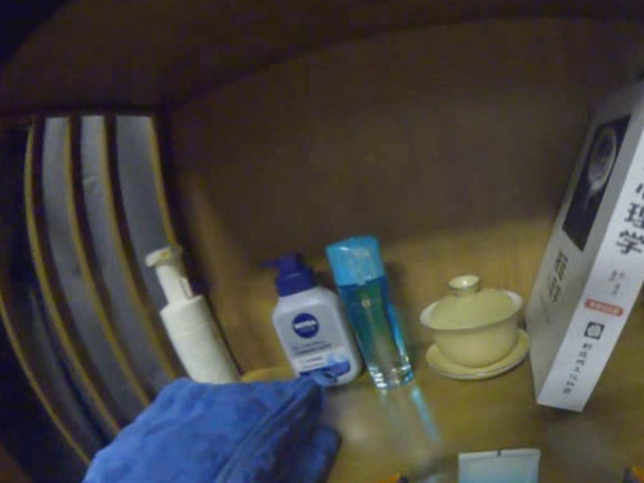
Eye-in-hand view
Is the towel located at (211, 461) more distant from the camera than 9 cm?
yes
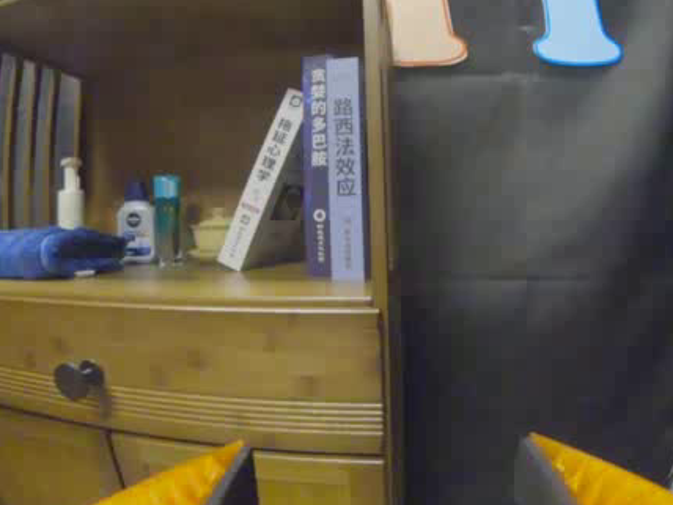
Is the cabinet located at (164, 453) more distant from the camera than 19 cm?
yes
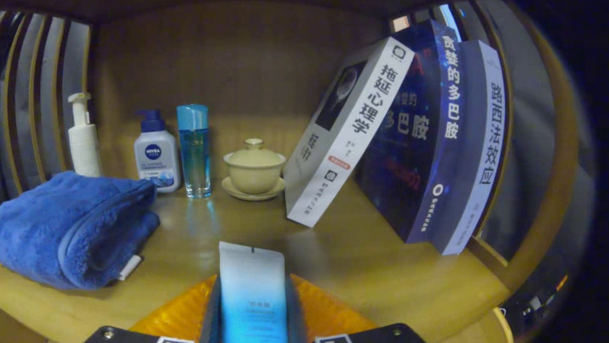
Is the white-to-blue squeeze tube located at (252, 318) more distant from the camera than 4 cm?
yes
